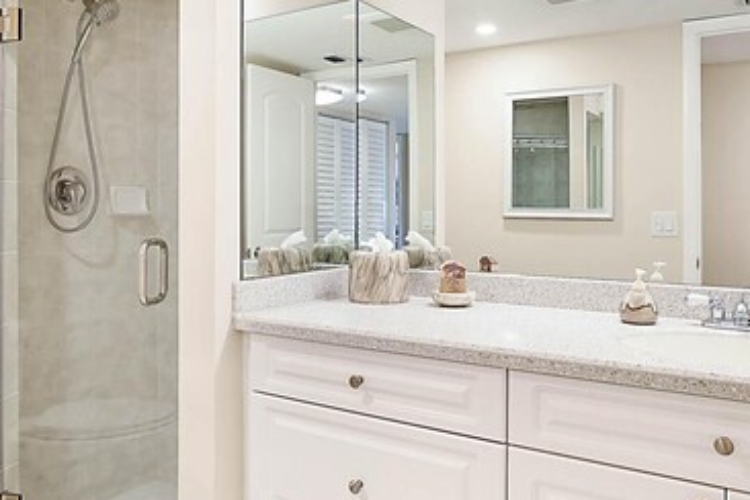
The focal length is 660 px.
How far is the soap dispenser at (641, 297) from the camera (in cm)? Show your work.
Endpoints: (639, 268), (639, 326)
Actual size ~ 15.3 cm
Apparent size = 326 - 268 = 58 px
Depth = focal length * actual size / apparent size = 660 * 15.3 / 58 = 174.1 cm
